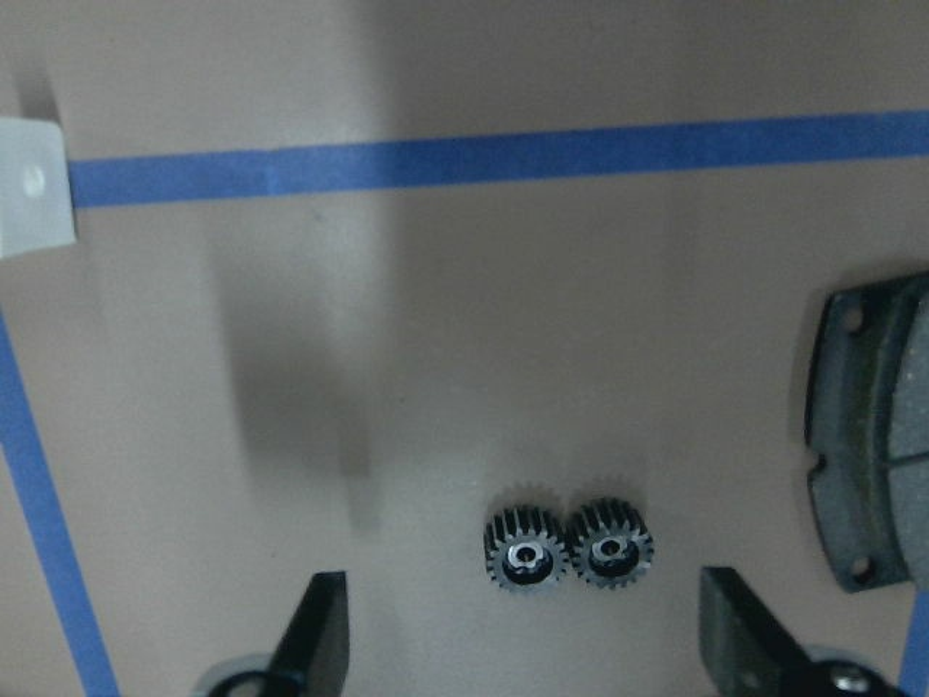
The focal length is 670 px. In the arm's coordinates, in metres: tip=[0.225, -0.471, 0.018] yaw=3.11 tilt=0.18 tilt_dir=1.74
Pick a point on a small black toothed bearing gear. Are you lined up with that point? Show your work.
Small black toothed bearing gear: pixel (524, 537)
Going straight down, the gripper lands at: (513, 550)
Offset right in the image ≈ 0.003 m
Offset up in the image ≈ 0.003 m
Image right, in the arm's axes = (cos(yaw), sin(yaw)) = (cos(3.11), sin(3.11)) = (-1.000, 0.032)
Image up, in the arm's axes = (-sin(yaw), cos(yaw)) = (-0.032, -1.000)
Move = offset right · image right + offset up · image up = 0.003 · (-1.000, 0.032) + 0.003 · (-0.032, -1.000) = (-0.003, -0.003) m
New position = tip + move = (0.225, -0.471) + (-0.003, -0.003) = (0.222, -0.474) m
Distance to move = √((-0.003)² + (-0.003)²) = 0.004 m
Lined up (within 0.02 m)? 0.004 < 0.02, so yes
